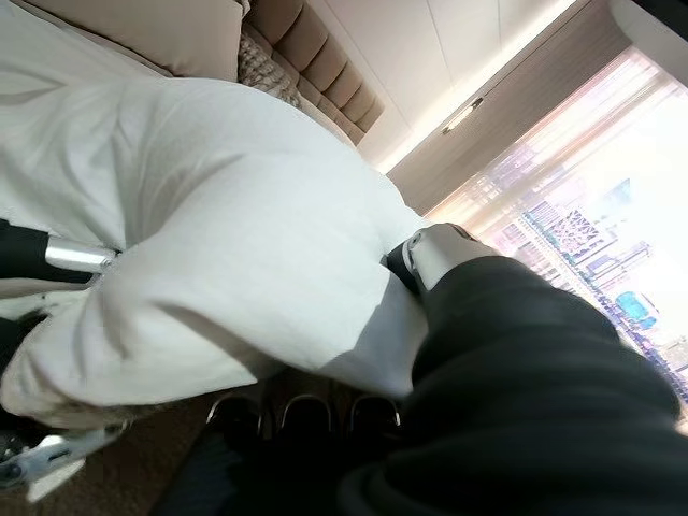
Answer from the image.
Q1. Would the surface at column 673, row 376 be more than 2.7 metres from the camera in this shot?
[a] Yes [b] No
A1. [b] No

